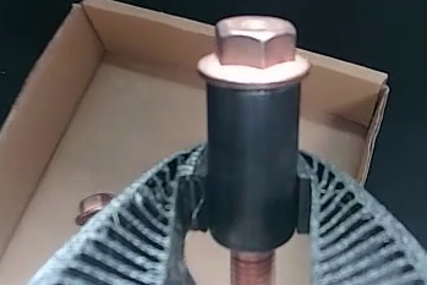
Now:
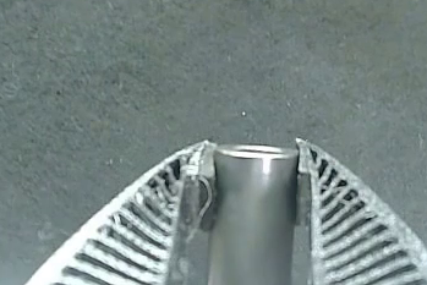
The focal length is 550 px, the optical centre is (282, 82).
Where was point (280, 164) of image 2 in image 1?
moved
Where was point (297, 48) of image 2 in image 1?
out of view
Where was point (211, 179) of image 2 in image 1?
moved
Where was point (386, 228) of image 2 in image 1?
on the gripper
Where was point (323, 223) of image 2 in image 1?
on the gripper
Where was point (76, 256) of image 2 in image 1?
on the gripper
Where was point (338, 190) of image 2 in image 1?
on the gripper
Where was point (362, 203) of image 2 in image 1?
on the gripper
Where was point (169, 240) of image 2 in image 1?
on the gripper
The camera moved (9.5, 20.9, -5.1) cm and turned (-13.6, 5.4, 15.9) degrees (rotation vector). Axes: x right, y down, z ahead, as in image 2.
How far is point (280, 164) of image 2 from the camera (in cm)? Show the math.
Match in image 1: it moved, so can't triangulate
Depth by eye ≈ 12.1 cm
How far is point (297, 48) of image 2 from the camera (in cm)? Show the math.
Match in image 1: out of view, so can't triangulate
Depth by eye ≈ 27.8 cm
